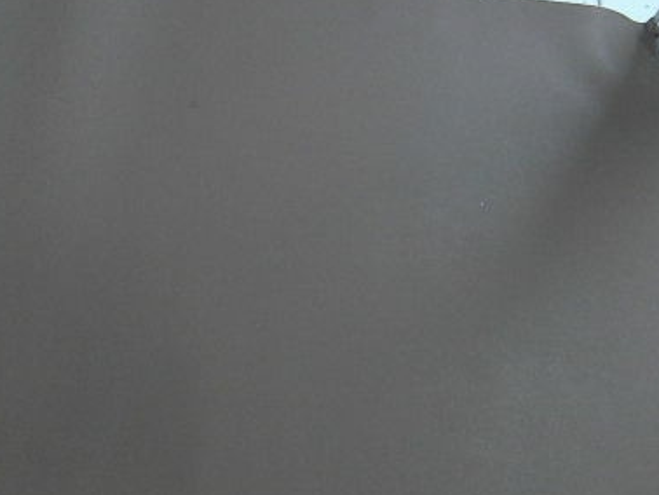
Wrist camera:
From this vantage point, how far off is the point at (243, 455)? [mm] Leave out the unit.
306
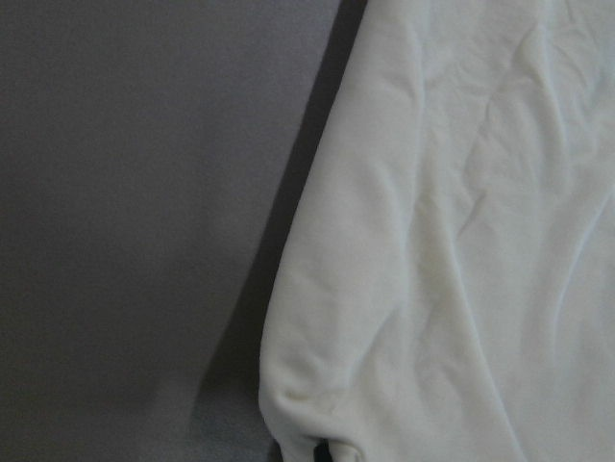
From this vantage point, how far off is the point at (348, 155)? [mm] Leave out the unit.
150
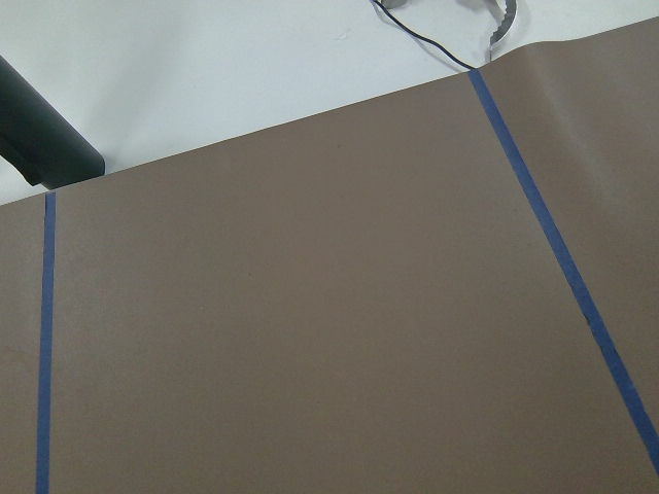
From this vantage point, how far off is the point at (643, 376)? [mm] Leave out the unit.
309
